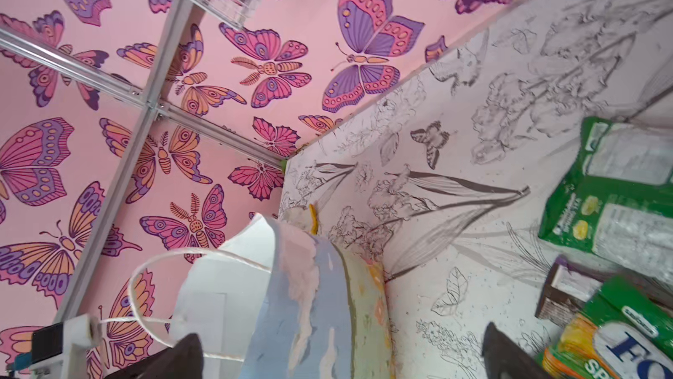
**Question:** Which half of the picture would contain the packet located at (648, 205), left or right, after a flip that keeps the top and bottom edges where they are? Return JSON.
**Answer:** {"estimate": "left"}

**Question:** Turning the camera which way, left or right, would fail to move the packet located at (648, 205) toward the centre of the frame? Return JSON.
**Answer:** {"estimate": "left"}

